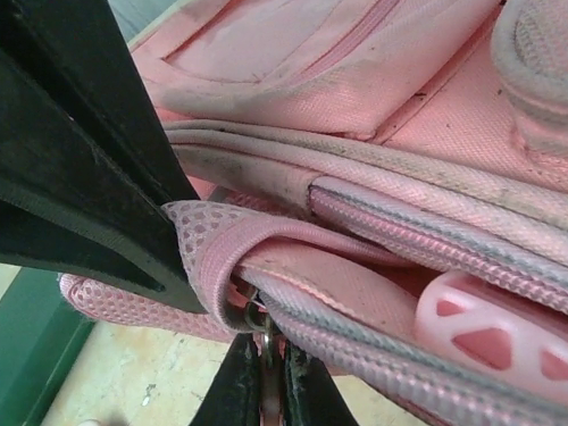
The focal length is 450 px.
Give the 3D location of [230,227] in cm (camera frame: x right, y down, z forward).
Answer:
(-1.1, 0.3, 8.8)

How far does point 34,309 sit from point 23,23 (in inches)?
9.17

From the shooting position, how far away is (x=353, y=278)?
0.093 meters

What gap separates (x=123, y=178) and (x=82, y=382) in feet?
0.643

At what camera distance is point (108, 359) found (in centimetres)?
23.6

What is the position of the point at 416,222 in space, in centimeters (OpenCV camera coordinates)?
(3.0, 0.2, 10.1)

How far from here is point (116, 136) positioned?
0.083 metres

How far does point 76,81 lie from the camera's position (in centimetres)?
7.6

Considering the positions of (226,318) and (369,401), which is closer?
(226,318)

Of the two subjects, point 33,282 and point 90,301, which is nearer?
point 90,301

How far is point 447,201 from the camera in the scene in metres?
0.100

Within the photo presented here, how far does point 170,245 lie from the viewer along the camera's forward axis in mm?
91

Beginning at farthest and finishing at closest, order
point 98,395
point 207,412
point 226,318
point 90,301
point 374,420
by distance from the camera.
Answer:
point 98,395 > point 374,420 > point 90,301 > point 226,318 > point 207,412

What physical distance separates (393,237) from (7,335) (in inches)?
9.78

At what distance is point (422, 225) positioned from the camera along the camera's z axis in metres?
0.100

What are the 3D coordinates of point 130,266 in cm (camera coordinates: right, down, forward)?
(-3.4, 1.2, 9.8)

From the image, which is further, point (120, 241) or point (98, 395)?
point (98, 395)

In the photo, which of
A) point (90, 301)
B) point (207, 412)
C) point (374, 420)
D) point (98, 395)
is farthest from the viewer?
point (98, 395)

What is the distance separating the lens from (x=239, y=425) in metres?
0.062

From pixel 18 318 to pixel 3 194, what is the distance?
22.8cm

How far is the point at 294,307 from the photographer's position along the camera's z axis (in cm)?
8.3

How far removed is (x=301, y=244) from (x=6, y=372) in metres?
0.224

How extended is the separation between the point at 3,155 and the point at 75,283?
5.2 cm
